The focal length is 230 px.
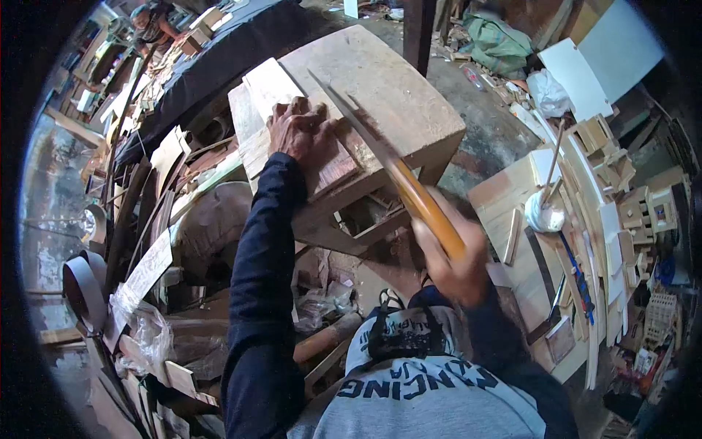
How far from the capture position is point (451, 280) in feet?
0.716

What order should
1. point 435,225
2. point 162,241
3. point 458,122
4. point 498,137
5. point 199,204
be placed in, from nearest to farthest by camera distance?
point 435,225
point 458,122
point 162,241
point 199,204
point 498,137

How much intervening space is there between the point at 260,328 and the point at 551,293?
1.866ft

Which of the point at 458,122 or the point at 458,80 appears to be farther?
the point at 458,80

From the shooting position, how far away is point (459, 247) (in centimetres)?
21.8

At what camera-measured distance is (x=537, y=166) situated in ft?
1.223

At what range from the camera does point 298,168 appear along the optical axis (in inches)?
12.19

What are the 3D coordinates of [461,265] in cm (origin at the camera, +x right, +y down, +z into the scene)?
(10.1, 4.0, 21.5)

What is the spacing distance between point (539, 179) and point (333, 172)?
0.439 m

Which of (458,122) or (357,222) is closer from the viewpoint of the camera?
(458,122)

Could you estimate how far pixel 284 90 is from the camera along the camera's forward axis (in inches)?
14.99

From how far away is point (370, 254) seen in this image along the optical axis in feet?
4.351

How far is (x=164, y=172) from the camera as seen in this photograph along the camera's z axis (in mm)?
645

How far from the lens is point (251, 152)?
352 mm

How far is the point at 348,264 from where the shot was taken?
1.330 metres

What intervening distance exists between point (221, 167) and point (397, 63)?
47.87 inches

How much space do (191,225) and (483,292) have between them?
4.389 feet

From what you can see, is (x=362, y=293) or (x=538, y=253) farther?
(x=362, y=293)

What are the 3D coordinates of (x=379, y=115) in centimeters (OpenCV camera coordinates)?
(2.8, -19.8, 36.3)

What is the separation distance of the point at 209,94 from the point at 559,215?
6.597ft

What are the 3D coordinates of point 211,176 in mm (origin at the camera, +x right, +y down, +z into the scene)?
(-937, -314, 1130)

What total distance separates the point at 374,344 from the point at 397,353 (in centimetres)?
6.4

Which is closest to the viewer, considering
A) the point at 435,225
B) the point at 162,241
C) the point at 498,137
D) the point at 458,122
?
the point at 435,225
